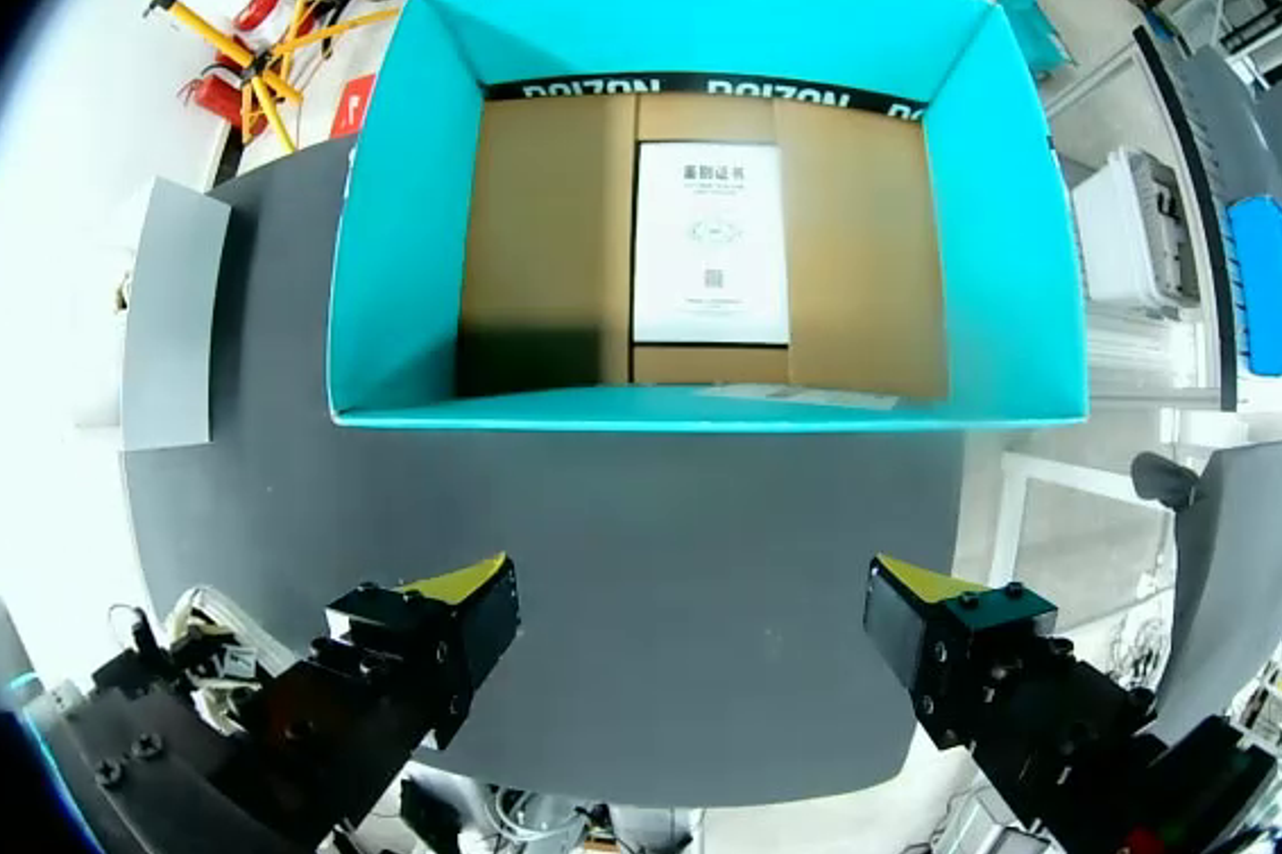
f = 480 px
[request] So how far away from us is the white card @ x=710, y=243 in this picture? Answer in a sentence.
[reply] I'd estimate 34.8 cm.
[request] need width of the white card @ x=710, y=243
Answer in a sentence.
[reply] That'd be about 11.3 cm.
